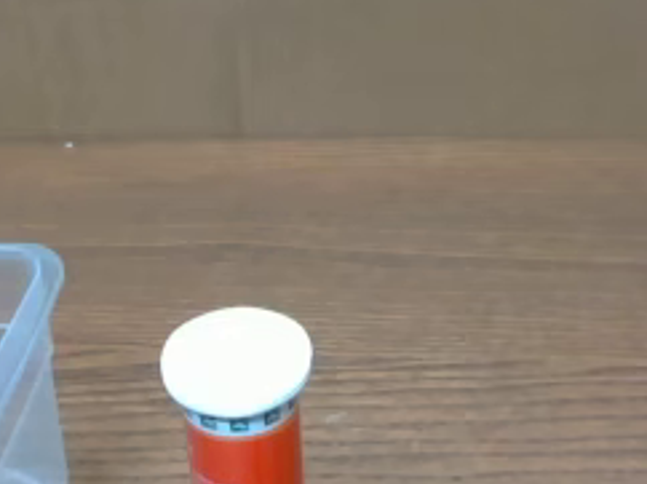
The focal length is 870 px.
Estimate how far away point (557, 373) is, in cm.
39.3
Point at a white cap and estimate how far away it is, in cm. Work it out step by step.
Pixel: (236, 354)
Edge pixels: (161, 363), (311, 363)
Apparent size = 311 - 161 = 150 px
True size ≈ 3.4 cm
Distance from the camera = focal length × true size / apparent size = 870 × 3.4 / 150 = 19.7 cm
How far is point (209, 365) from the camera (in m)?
0.196
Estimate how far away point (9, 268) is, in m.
0.307
